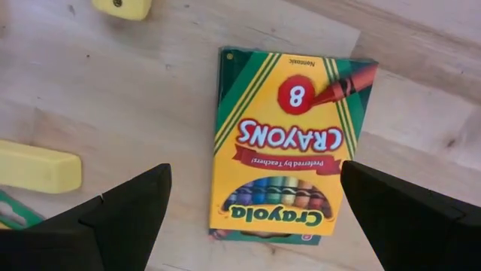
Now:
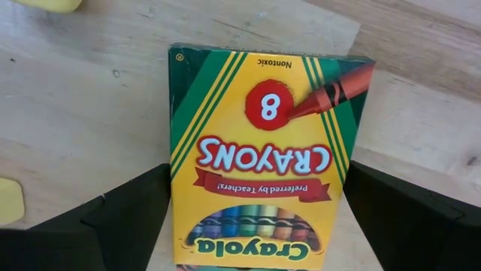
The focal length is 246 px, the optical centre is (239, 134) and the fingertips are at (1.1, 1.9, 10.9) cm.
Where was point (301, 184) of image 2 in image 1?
[318, 159]
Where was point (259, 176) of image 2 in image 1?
[285, 152]
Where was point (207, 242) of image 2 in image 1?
[239, 208]
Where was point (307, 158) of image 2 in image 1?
[323, 138]
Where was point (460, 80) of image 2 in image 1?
[439, 76]
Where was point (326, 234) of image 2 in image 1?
[337, 203]
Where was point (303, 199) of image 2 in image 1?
[319, 172]
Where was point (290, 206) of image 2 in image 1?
[309, 178]
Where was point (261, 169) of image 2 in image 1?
[287, 146]
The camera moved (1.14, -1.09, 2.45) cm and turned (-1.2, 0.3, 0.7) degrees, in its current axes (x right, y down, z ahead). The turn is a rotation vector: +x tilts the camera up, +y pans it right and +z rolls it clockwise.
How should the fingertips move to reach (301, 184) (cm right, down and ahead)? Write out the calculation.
Same point in image 1: (318, 159)
Lens distortion: small
With the camera's turn undone = (318, 159) rotated by (1.2, -0.3, -0.7) degrees = (317, 153)
Disparity in y = 153 - 184 = -31 px
Pixels from centre = 153 - 134 = 19 px
Depth = (focal length * move down - pixels from centre * move ahead) / disparity = (246 * (-1.09) - 19 * 2.45) / (-31) = (-268.14 - 46.55) / (-31) = -314.69 / (-31) = 10.2 cm
Right of the camera = (x - centre x) * depth / focal length = (301 - 239) * 10.2 / 246 = 2.6 cm
Down from the camera = (y - centre y) * depth / focal length = (184 - 134) * 10.2 / 246 = 2.1 cm
Offset = (right, down, depth) - fingertips = (2.6, 2.1, 10.2) - (1.1, 1.9, 10.9) = (1.5, 0.2, -0.7) cm
Would the fingertips close on that exact spot? yes
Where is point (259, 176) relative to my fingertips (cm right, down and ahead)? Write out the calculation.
Same point in image 1: (285, 152)
Lens distortion: small
With the camera's turn undone = (285, 152) rotated by (1.2, -0.3, -0.7) degrees = (284, 146)
Disparity in y = 146 - 176 = -30 px
Pixels from centre = 146 - 134 = 12 px
Depth = (focal length * move down - pixels from centre * move ahead) / disparity = (246 * (-1.09) - 12 * 2.45) / (-30) = (-268.14 - 29.4) / (-30) = -297.54 / (-30) = 9.9 cm
Right of the camera = (x - centre x) * depth / focal length = (259 - 239) * 9.9 / 246 = 0.8 cm
Down from the camera = (y - centre y) * depth / focal length = (176 - 134) * 9.9 / 246 = 1.7 cm
Offset = (right, down, depth) - fingertips = (0.8, 1.7, 9.9) - (1.1, 1.9, 10.9) = (-0.3, -0.2, -1.0) cm
Would the fingertips close on that exact spot? yes
